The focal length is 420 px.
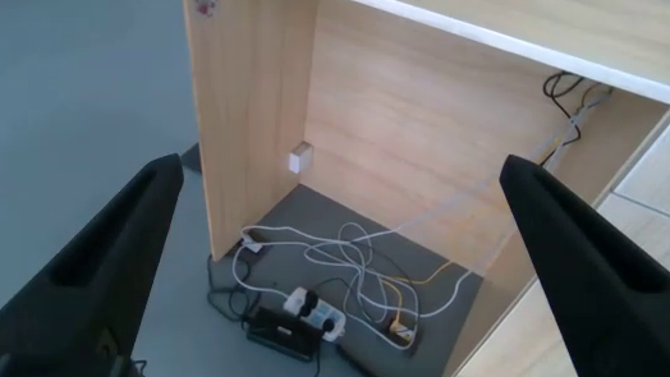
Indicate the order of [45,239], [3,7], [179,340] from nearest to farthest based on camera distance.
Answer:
[179,340], [45,239], [3,7]

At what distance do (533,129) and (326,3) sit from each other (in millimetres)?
606

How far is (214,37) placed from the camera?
84.5cm

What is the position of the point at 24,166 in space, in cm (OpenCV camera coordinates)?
(-111.2, -7.8, 143.5)

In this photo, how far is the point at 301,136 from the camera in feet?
4.445

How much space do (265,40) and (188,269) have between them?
28.20 inches

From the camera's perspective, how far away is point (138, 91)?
5.848ft

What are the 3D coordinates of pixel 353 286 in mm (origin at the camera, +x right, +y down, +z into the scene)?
(57, 303, 1282)

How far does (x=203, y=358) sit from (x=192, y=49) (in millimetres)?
779

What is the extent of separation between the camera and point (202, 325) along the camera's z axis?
1.144 metres

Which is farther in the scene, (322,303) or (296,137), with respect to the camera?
(296,137)

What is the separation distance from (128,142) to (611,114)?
5.028 feet

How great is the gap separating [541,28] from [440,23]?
4.96 inches

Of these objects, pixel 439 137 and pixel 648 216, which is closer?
pixel 648 216

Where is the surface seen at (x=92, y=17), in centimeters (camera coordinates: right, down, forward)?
(-128.5, -90.9, 213.3)

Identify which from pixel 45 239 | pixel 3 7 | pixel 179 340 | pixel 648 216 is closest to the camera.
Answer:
pixel 648 216

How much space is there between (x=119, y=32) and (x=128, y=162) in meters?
0.947

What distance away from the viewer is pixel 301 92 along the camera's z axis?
1.227 meters

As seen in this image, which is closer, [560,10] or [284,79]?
[560,10]

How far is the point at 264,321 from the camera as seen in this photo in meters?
1.144

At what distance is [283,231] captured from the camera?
1392mm

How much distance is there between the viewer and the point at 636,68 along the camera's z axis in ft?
1.582

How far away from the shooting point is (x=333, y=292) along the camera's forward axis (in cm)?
126.7
